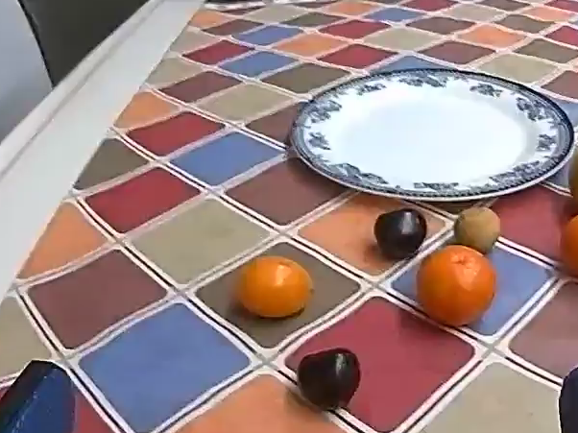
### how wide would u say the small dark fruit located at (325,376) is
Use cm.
2.6

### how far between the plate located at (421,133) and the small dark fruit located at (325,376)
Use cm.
26.1

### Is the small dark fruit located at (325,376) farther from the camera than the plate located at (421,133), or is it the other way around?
plate

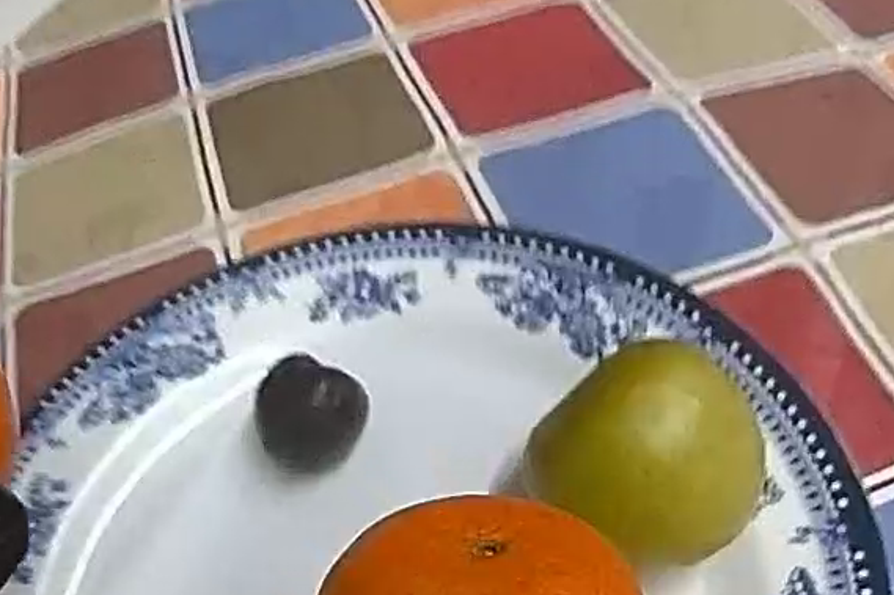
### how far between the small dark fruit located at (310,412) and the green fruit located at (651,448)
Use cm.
8.2

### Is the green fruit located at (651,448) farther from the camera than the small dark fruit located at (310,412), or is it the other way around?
small dark fruit

